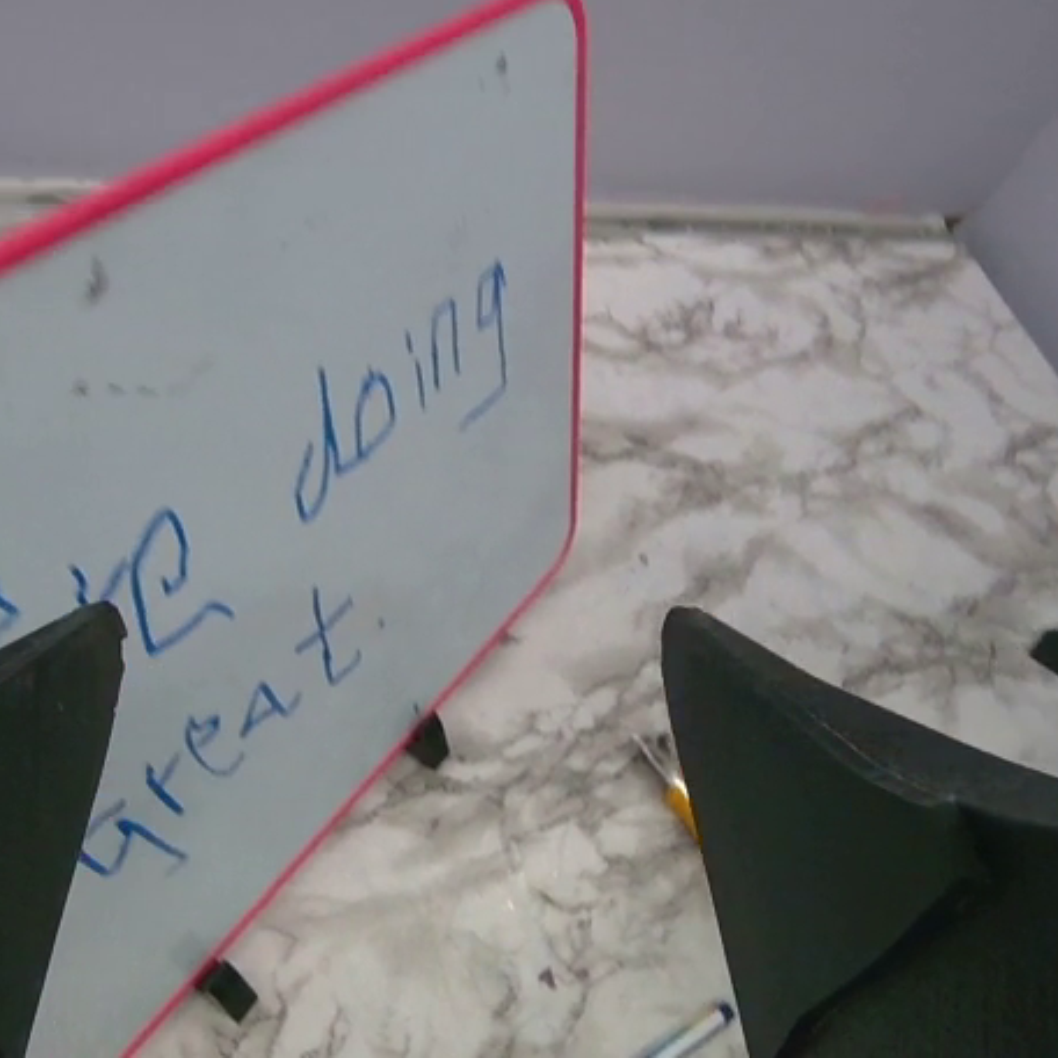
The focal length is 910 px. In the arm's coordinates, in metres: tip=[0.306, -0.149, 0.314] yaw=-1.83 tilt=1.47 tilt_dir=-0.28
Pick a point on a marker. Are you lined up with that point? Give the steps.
Marker: pixel (699, 1024)
Going straight down, the gripper lands at: (251, 924)
Error right in the picture ≈ 0.212 m
Error up in the picture ≈ -0.033 m
Picture right, in the arm's axes = (cos(yaw), sin(yaw)) = (cos(-1.83), sin(-1.83)) = (-0.256, -0.967)
Picture up, in the arm's axes = (-sin(yaw), cos(yaw)) = (0.967, -0.256)
Move = error right × picture right + error up × picture up = 0.212 × (-0.256, -0.967) + (-0.033) × (0.967, -0.256) = (-0.086, -0.197) m
Target = tip + move = (0.306, -0.149) + (-0.086, -0.197) = (0.220, -0.346) m
Distance to move = √((-0.086)² + (-0.197)²) = 0.215 m
Lined up (within 0.02 m)? 0.215 ≥ 0.02, so no
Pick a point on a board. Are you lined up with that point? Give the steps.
Board: pixel (251, 402)
Going straight down, the gripper lands at: (251, 924)
Error right in the picture ≈ -0.028 m
Error up in the picture ≈ 0.109 m
Picture right, in the arm's axes = (cos(yaw), sin(yaw)) = (cos(-1.83), sin(-1.83)) = (-0.256, -0.967)
Picture up, in the arm's axes = (-sin(yaw), cos(yaw)) = (0.967, -0.256)
Move = error right × picture right + error up × picture up = -0.028 × (-0.256, -0.967) + 0.109 × (0.967, -0.256) = (0.113, -0.001) m
Target = tip + move = (0.306, -0.149) + (0.113, -0.001) = (0.419, -0.150) m
Distance to move = √(0.113² + (-0.001)²) = 0.113 m
Lined up (within 0.02 m)? 0.113 ≥ 0.02, so no
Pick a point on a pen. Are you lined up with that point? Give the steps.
Pen: pixel (648, 745)
Going straight down, the gripper lands at: (251, 924)
Error right in the picture ≈ 0.199 m
Error up in the picture ≈ 0.097 m
Picture right, in the arm's axes = (cos(yaw), sin(yaw)) = (cos(-1.83), sin(-1.83)) = (-0.256, -0.967)
Picture up, in the arm's axes = (-sin(yaw), cos(yaw)) = (0.967, -0.256)
Move = error right × picture right + error up × picture up = 0.199 × (-0.256, -0.967) + 0.097 × (0.967, -0.256) = (0.043, -0.217) m
Target = tip + move = (0.306, -0.149) + (0.043, -0.217) = (0.349, -0.366) m
Distance to move = √(0.043² + (-0.217)²) = 0.221 m
Lined up (within 0.02 m)? 0.221 ≥ 0.02, so no
